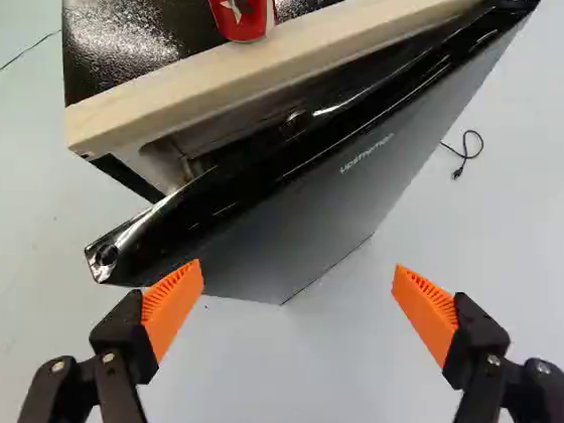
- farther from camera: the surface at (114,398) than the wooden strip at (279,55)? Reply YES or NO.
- NO
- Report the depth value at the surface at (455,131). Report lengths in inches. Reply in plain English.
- Measured from the camera, the surface at (455,131) is 43.3 inches away.
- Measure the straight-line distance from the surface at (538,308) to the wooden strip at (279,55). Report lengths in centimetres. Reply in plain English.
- The distance from the surface at (538,308) to the wooden strip at (279,55) is 119.7 centimetres.
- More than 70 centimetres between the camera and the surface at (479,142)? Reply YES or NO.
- YES
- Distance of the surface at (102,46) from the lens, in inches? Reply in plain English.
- The camera sees the surface at (102,46) at a depth of 11.1 inches.
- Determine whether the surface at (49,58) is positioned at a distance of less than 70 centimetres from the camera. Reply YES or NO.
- NO
